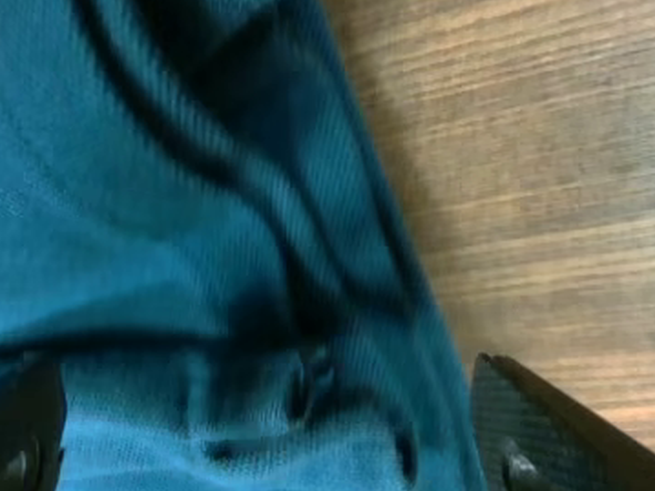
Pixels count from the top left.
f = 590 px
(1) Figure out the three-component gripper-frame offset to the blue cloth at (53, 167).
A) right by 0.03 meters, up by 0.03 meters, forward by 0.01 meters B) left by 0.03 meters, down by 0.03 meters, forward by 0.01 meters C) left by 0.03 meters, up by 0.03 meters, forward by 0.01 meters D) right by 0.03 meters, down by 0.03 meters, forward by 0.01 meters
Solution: C
